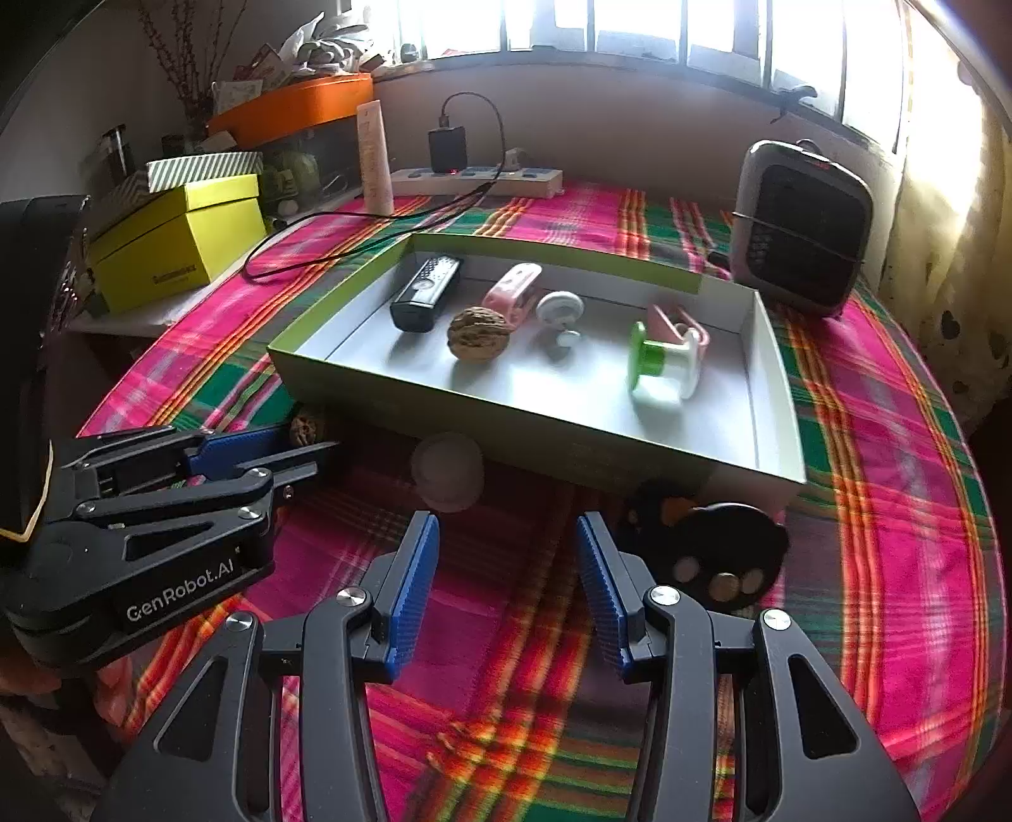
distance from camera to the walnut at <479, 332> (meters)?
0.183 m
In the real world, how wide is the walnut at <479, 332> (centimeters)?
3.1 cm
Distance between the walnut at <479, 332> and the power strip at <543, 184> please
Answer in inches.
12.9 in
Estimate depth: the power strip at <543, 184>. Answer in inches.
15.7 in
